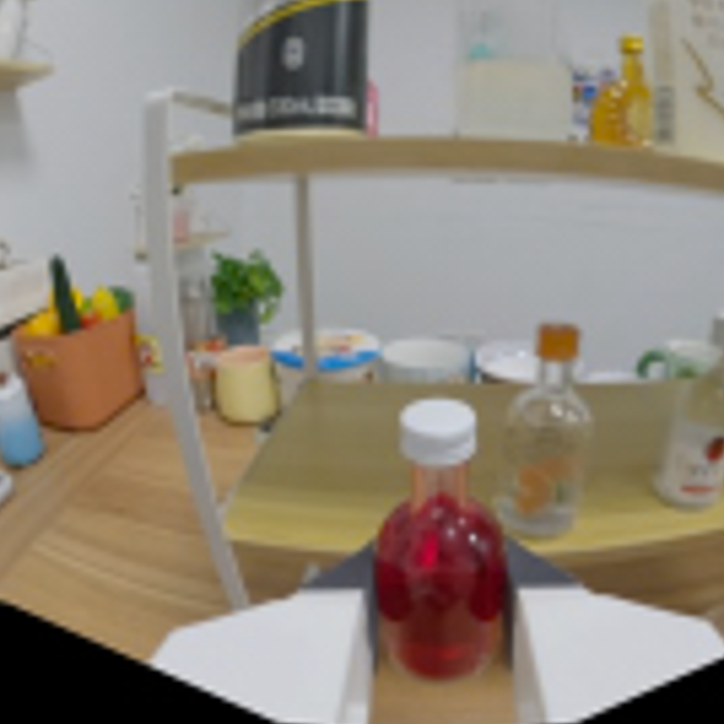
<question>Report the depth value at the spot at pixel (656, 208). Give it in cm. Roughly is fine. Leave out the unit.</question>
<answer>171</answer>
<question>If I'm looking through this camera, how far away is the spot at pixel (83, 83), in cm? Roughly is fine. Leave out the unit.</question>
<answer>88</answer>
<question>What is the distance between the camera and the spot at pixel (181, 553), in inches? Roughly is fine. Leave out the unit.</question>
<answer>16</answer>
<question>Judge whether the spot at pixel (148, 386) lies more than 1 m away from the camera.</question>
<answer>No.</answer>
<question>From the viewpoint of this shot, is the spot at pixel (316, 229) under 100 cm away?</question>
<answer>No.</answer>
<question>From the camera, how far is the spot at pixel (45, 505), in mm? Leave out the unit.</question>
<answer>443</answer>
